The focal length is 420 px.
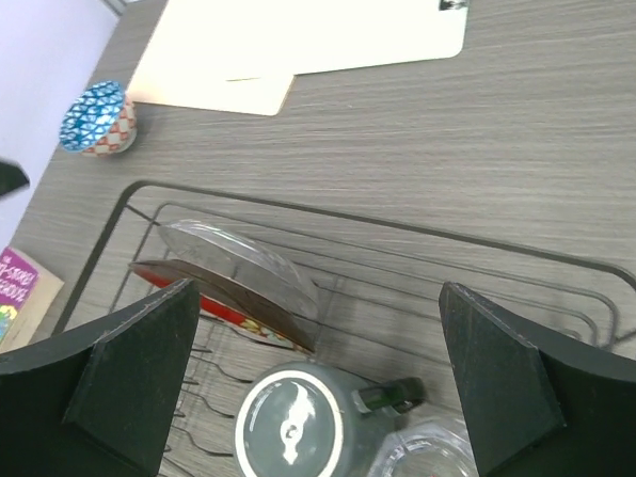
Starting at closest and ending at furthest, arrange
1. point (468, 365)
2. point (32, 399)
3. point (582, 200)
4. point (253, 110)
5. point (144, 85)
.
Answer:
point (32, 399)
point (468, 365)
point (582, 200)
point (253, 110)
point (144, 85)

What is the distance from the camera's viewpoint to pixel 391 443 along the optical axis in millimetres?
219

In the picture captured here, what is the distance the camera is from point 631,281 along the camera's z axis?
0.29 metres

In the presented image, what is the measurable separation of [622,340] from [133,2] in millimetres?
888

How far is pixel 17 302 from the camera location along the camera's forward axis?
0.53 metres

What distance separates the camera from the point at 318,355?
0.37 metres

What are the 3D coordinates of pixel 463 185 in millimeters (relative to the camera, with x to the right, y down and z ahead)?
(131, -48, 374)

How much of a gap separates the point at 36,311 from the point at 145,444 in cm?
53.3

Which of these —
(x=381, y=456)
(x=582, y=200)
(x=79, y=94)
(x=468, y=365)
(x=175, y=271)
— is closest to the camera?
(x=468, y=365)

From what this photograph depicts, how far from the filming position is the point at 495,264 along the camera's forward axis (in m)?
0.34

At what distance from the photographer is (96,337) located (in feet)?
0.30

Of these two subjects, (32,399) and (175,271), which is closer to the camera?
(32,399)

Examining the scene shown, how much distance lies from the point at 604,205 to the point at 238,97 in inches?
16.76

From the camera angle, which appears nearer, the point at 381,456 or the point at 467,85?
the point at 381,456

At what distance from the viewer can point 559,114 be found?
36.2 cm

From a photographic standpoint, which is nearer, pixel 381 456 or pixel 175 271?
pixel 381 456

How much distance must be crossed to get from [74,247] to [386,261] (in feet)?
1.44

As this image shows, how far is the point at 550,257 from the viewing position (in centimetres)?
32.2

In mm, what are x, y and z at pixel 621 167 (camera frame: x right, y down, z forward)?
(241, -57, 325)

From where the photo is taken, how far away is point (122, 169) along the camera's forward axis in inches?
23.27

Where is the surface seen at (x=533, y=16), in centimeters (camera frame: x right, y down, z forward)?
(21.4, -22.1, 41.0)

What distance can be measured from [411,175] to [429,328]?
0.481 feet

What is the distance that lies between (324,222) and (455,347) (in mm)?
295
